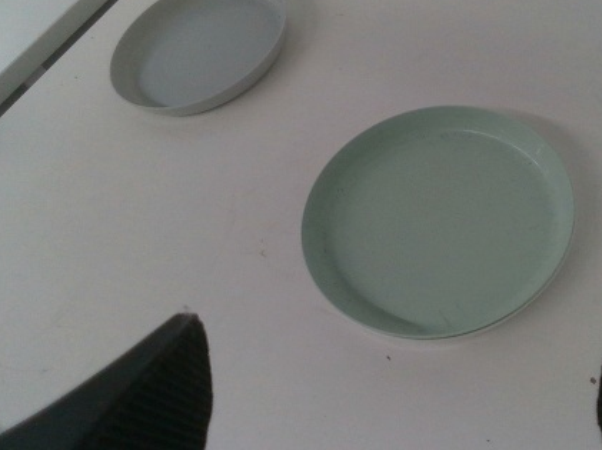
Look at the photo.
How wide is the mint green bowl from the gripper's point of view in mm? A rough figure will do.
182
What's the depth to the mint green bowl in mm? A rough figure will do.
453
